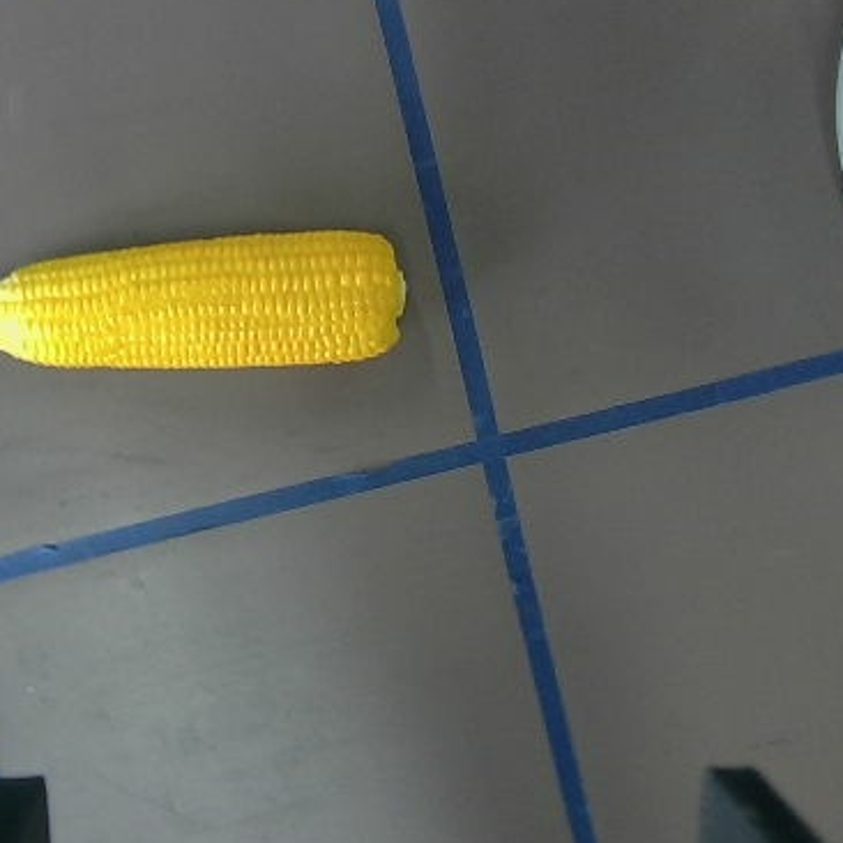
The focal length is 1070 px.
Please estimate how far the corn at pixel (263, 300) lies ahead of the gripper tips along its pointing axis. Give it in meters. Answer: Approximately 0.24 meters.
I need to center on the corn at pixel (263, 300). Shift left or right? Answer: Left!
